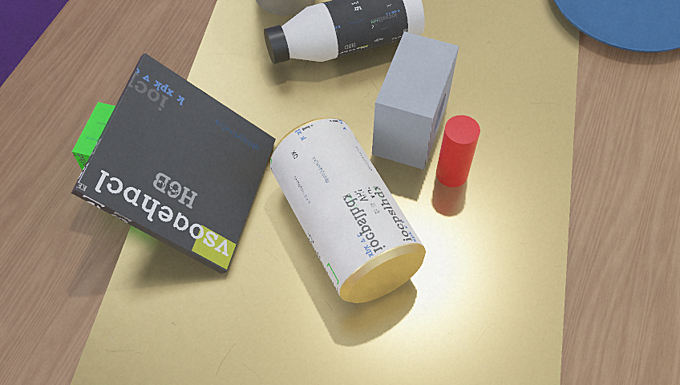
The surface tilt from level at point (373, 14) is 33 degrees.
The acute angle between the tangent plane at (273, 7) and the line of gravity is 6 degrees.
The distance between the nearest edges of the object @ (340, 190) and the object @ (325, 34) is 8 centimeters.
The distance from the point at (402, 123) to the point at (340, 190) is 8 centimeters.
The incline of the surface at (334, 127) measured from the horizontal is 29 degrees.
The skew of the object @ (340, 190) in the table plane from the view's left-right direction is 63 degrees.
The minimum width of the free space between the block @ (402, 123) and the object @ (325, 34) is 4 centimeters.
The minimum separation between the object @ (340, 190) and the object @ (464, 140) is 5 centimeters.
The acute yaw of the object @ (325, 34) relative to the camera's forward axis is 70 degrees.
